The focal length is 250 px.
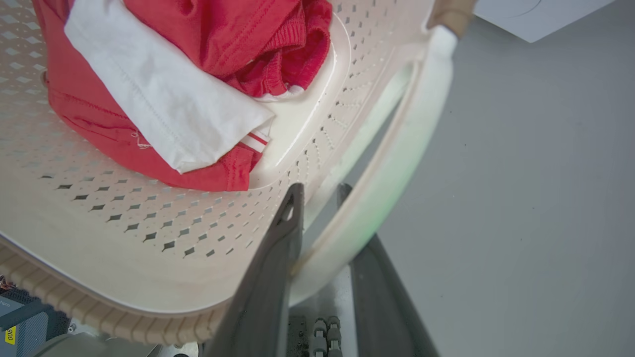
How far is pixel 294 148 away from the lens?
24.3 centimetres

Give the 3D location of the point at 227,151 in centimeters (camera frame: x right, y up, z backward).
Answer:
(-8.0, 2.3, -22.4)

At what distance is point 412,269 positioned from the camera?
453 mm

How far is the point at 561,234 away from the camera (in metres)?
0.450

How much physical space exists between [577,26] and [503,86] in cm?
20.0

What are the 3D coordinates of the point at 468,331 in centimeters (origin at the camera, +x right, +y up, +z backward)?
(27.8, -28.1, -42.3)

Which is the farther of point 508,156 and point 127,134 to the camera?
point 508,156

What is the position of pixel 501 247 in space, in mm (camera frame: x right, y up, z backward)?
(359, -137, -452)

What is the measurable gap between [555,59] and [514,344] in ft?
1.782

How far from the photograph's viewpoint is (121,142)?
215mm

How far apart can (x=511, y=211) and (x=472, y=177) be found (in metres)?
0.105

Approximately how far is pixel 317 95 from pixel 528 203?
47.8 cm

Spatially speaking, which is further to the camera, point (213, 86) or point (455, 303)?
point (455, 303)

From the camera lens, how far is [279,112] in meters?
0.240

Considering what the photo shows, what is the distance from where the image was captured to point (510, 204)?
1.476ft

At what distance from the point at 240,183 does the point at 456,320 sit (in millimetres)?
458

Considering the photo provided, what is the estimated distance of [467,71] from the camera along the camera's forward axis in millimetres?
433

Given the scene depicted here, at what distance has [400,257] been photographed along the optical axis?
449mm

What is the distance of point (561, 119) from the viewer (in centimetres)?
44.2

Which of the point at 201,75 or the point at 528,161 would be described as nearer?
the point at 201,75

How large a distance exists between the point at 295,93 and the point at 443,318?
464mm
